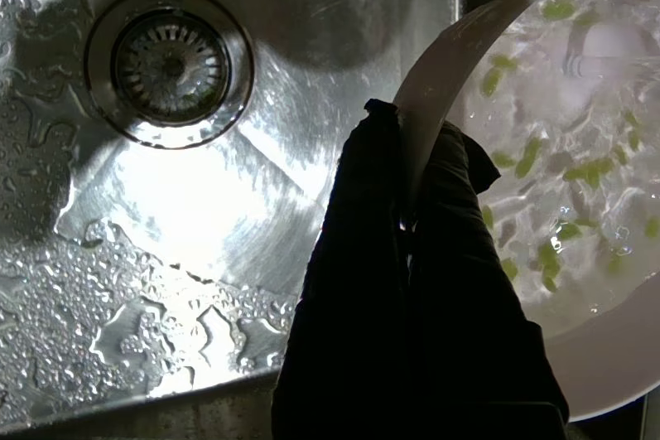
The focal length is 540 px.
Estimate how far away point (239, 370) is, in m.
0.46
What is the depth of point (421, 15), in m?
0.44
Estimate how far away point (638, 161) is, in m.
0.18
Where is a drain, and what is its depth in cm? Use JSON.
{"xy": [168, 53], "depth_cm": 38.7}
